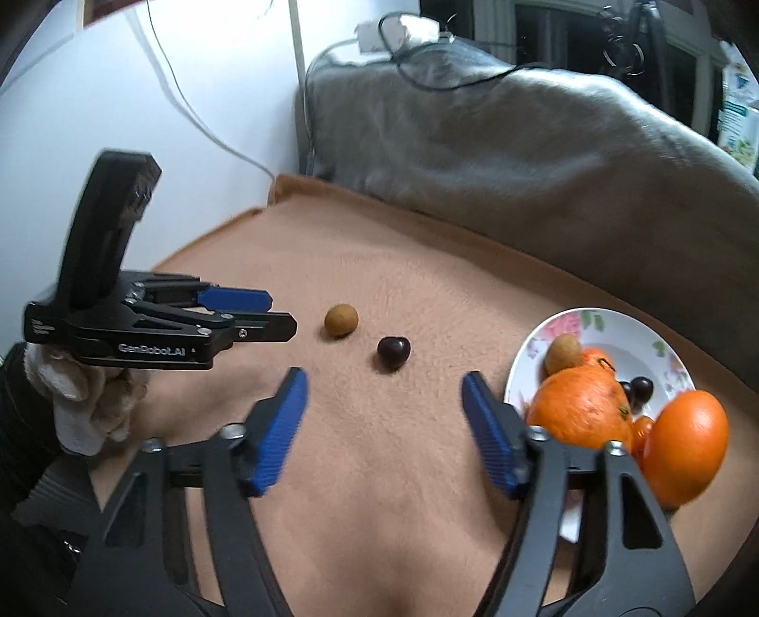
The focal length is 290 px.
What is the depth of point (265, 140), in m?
0.358
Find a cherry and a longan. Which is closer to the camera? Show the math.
Cherry: at (393, 352), depth ~ 20.0 cm
Longan: at (340, 320), depth ~ 22.3 cm
Depths: 20.0 < 22.3
Closer: cherry
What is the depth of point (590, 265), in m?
0.208
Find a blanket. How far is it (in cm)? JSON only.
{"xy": [379, 474], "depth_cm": 15.1}
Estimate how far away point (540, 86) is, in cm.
16.4
